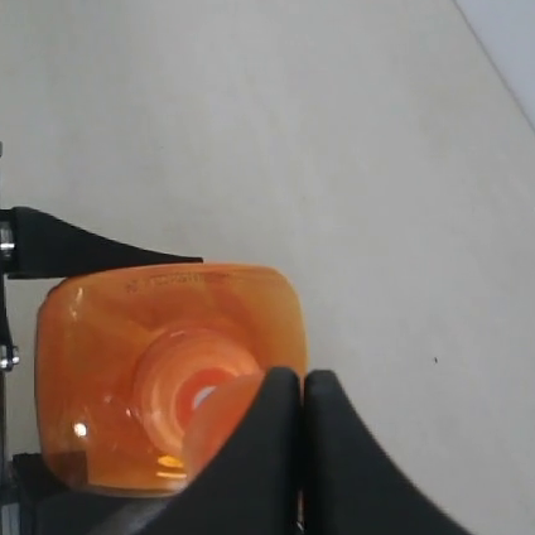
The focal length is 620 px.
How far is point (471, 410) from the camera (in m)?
0.424
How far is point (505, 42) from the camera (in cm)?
57.2
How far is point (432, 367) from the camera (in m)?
0.434
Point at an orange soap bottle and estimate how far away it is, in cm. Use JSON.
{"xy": [154, 355], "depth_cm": 22.3}
